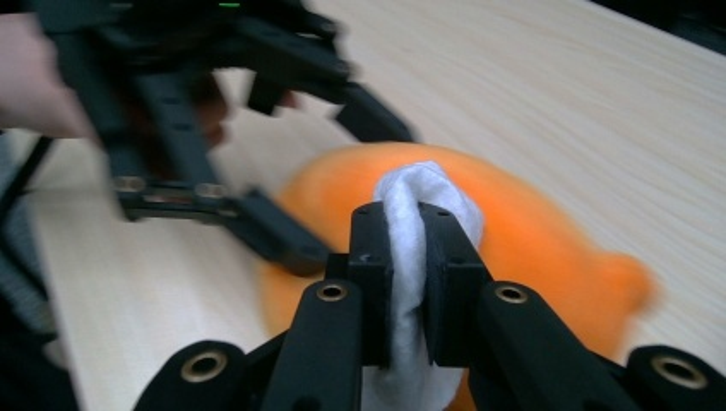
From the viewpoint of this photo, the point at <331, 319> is 6 cm away.
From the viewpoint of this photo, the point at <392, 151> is 15 cm away.
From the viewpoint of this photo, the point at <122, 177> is 11 cm away.
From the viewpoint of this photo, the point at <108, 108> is 12 cm away.
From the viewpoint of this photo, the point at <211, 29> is 14 cm away.
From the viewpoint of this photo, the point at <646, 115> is 32 cm away.
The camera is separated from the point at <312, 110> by 32 cm.
